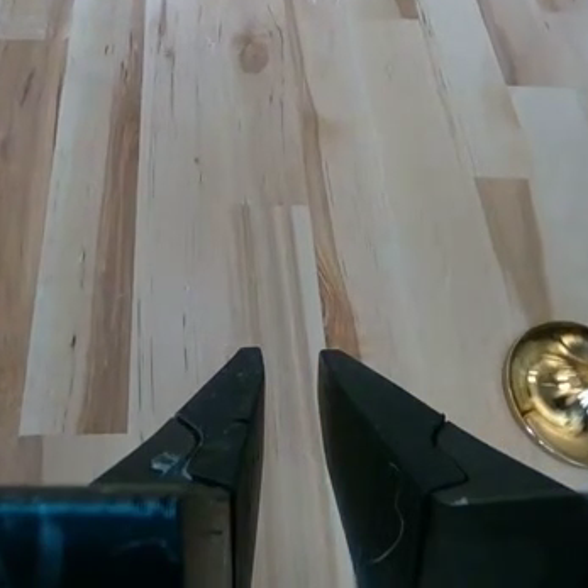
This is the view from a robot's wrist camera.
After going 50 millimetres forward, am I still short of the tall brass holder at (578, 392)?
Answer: yes
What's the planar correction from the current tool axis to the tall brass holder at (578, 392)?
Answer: 141 millimetres to the right, then 71 millimetres down
